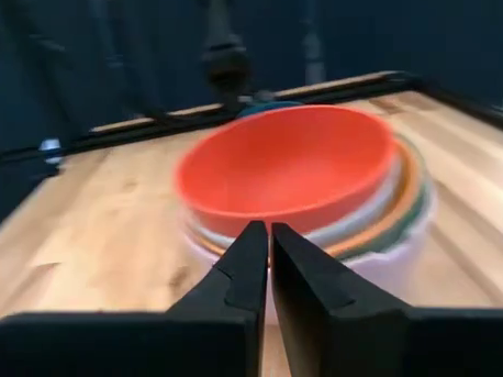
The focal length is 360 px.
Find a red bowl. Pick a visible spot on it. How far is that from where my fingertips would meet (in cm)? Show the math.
Where the fingertips would meet: pixel (269, 241), depth ~ 10.9 cm
Red bowl: pixel (292, 166), depth ~ 30.9 cm
Ahead = object depth - fingertip depth = 30.9 - 10.9 = 20.0 cm
Right of the fingertips ~ 3.9 cm
Down from the fingertips ~ -3.0 cm
Total distance = sqrt(ahead**2 + right**2 + down**2) = sqrt(20.0**2 + 3.9**2 + (-3.0)**2) = 20.6 cm
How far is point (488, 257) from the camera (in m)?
0.292
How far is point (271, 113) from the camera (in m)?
0.309
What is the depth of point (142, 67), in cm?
134.9
